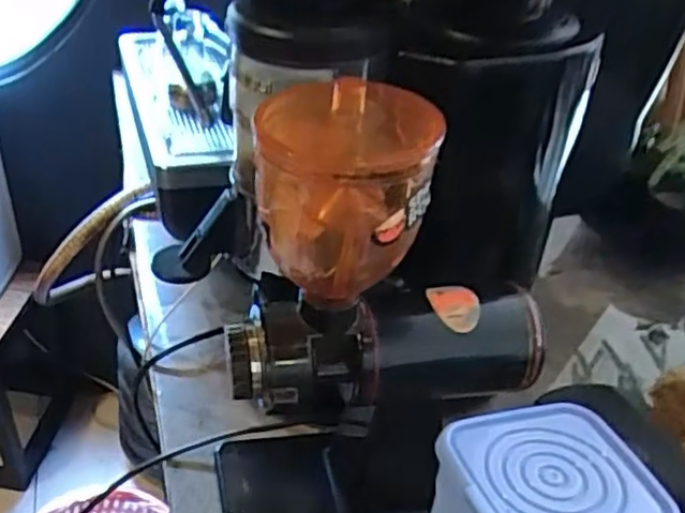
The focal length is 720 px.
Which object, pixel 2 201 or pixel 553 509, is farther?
pixel 2 201

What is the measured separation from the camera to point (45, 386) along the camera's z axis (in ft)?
6.289

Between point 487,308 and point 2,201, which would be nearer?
point 487,308

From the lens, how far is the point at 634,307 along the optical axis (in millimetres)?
978

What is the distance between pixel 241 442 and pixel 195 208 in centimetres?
24.9

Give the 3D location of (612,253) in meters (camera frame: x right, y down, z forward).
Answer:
(0.326, 0.003, 0.980)

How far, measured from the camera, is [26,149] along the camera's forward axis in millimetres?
1585

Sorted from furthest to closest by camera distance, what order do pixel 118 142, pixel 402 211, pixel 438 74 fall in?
pixel 118 142 > pixel 438 74 > pixel 402 211

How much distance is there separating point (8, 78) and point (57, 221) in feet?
1.059

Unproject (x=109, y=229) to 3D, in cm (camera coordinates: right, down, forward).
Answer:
(-33.0, -3.8, 99.6)

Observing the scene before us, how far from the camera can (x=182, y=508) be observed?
0.603 metres

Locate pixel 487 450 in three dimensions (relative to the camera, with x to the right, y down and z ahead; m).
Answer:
(0.084, 0.117, 0.440)

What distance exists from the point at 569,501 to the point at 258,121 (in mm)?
273

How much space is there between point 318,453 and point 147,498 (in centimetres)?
79.2

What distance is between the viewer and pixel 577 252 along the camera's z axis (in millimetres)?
994

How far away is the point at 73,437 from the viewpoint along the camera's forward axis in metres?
1.819

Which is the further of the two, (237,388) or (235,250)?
(235,250)

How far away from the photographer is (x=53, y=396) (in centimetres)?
192.1

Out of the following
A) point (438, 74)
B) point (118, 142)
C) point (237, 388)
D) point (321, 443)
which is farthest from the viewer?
point (118, 142)

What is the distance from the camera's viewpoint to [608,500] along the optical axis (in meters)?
0.411

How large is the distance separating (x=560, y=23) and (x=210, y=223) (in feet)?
0.976

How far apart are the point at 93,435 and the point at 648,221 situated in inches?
56.77

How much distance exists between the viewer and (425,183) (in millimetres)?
412
